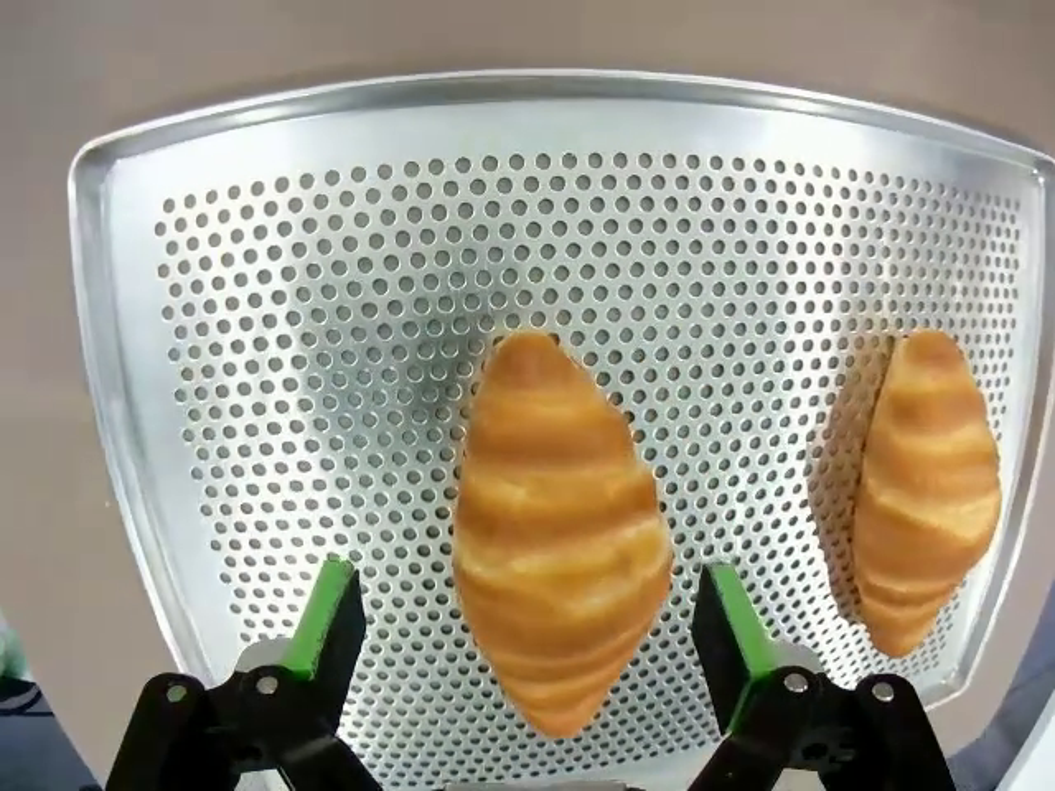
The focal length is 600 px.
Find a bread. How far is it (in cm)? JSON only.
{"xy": [562, 539], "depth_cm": 15.8}
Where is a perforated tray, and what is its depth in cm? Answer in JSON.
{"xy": [305, 264], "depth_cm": 17.0}
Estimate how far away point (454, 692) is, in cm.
22.1
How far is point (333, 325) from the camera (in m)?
0.176
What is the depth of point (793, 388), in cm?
20.2
